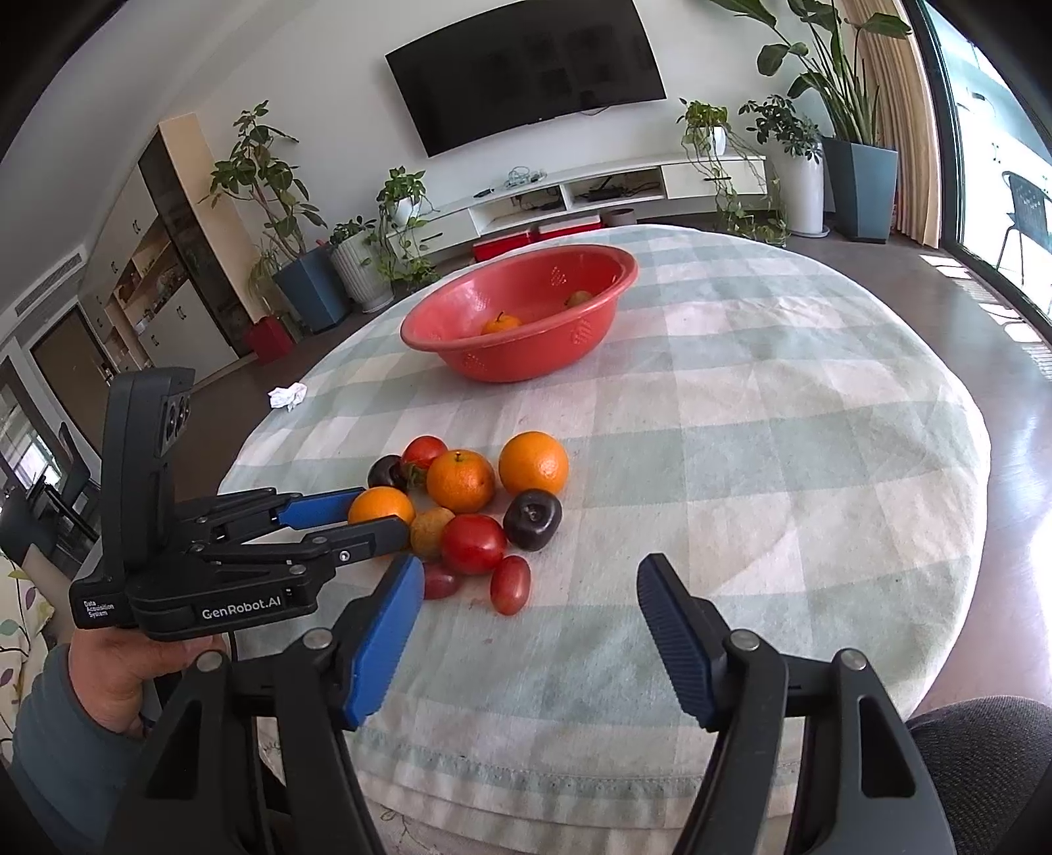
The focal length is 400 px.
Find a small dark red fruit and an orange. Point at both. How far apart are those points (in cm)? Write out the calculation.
Small dark red fruit: pixel (509, 586), depth ≈ 16.8 cm
Orange: pixel (534, 461), depth ≈ 19.8 cm
Gap in the image plane ≈ 5.5 cm
Depth gap = 19.8 - 16.8 = 3.0 cm
Total distance = √(gap in the image plane² + depth gap²) = √(5.5² + 3.0²) = 6.3 cm
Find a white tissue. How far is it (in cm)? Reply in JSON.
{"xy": [290, 396], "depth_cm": 40.6}
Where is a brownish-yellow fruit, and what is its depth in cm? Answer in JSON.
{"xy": [425, 533], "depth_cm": 19.6}
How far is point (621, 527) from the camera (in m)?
0.19
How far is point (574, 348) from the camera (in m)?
0.27
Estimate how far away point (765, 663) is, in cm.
6.0
